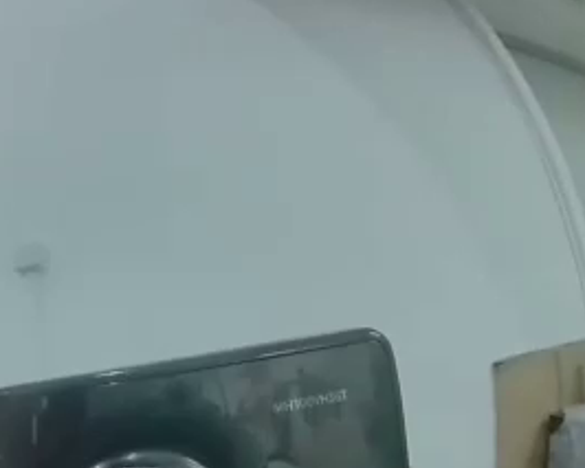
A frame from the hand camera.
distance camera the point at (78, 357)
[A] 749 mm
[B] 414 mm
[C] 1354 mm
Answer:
A
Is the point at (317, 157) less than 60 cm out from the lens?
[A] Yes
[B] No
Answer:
B
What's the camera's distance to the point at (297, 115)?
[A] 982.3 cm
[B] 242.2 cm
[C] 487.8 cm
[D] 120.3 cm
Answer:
D
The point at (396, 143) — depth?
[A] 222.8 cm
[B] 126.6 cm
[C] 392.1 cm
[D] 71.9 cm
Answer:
B
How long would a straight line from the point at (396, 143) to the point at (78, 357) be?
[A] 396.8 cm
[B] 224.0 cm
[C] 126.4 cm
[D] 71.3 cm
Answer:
C
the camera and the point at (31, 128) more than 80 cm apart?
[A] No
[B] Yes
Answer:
B
